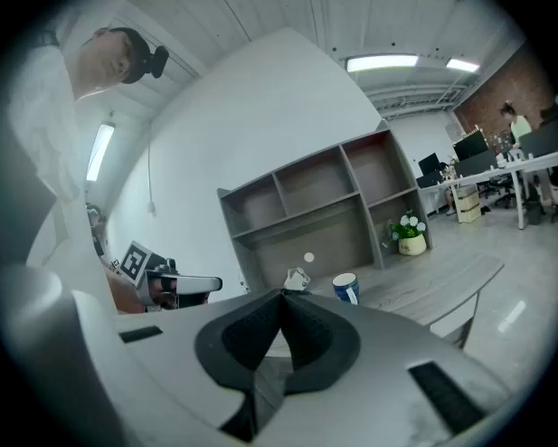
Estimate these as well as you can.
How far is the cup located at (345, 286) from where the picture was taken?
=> roughly 35.3 cm
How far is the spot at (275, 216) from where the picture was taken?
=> roughly 73.3 cm
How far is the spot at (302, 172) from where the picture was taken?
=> roughly 67.0 cm
